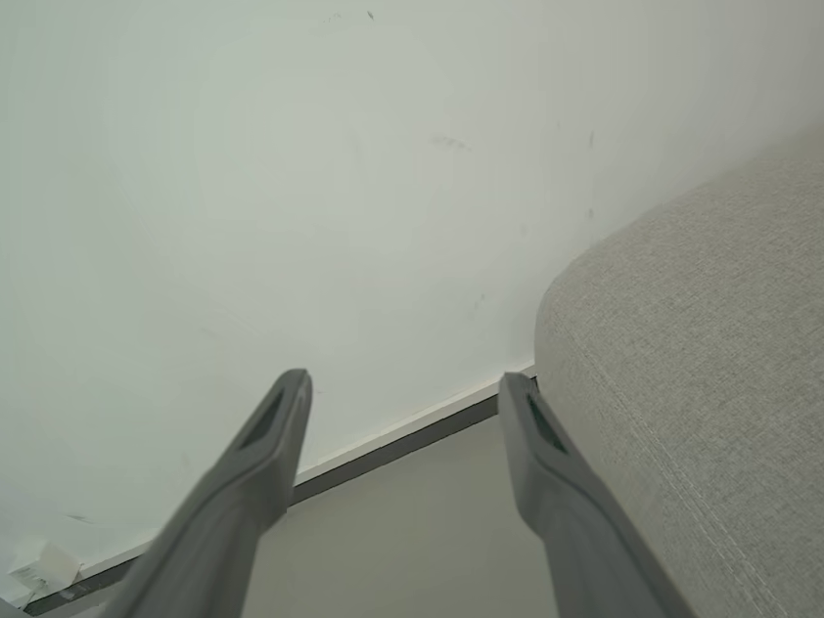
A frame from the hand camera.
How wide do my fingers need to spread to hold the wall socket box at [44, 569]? Maybe 11.7 cm.
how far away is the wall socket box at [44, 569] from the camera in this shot Roughly 91.2 cm.
